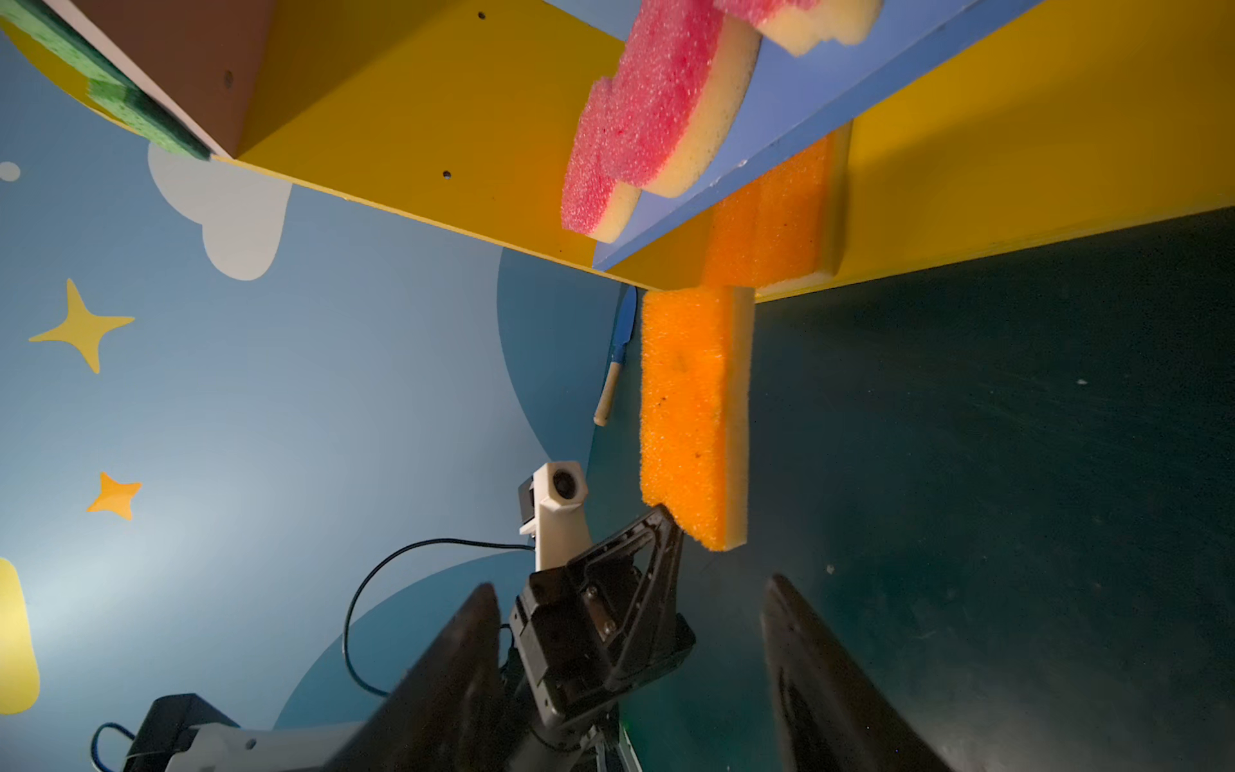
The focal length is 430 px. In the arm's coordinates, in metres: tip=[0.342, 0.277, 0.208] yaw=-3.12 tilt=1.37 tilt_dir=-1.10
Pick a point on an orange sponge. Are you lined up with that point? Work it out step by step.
Orange sponge: at (701, 320)
Going straight down, the gripper lands at: (1092, 630)
Error right in the image ≈ -0.032 m
Error up in the image ≈ 0.120 m
Image right, in the arm's axes = (cos(yaw), sin(yaw)) = (cos(-3.12), sin(-3.12)) = (-1.000, -0.022)
Image up, in the arm's axes = (-sin(yaw), cos(yaw)) = (0.022, -1.000)
Move = error right * image right + error up * image up = -0.032 * (-1.000, -0.022) + 0.120 * (0.022, -1.000) = (0.035, -0.119) m
Goal = tip + move = (0.342, 0.277) + (0.035, -0.119) = (0.377, 0.158) m
Distance to move = sqrt(0.035^2 + (-0.119)^2) = 0.124 m
Lined up (within 0.02 m)? 0.124 >= 0.02, so no
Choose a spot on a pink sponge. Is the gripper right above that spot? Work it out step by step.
Pink sponge: at (688, 60)
Going straight down, the gripper lands at: (1092, 630)
Error right in the image ≈ 0.036 m, ignoring height (the point only appears left of the landing spot because of the viewpoint)
Error up in the image ≈ 0.184 m
Image right, in the arm's axes = (cos(yaw), sin(yaw)) = (cos(-3.12), sin(-3.12)) = (-1.000, -0.022)
Image up, in the arm's axes = (-sin(yaw), cos(yaw)) = (0.022, -1.000)
Move = error right * image right + error up * image up = 0.036 * (-1.000, -0.022) + 0.184 * (0.022, -1.000) = (-0.032, -0.185) m
Goal = tip + move = (0.342, 0.277) + (-0.032, -0.185) = (0.310, 0.092) m
Distance to move = sqrt((-0.032)^2 + (-0.185)^2) = 0.188 m
Lined up (within 0.02 m)? 0.188 >= 0.02, so no
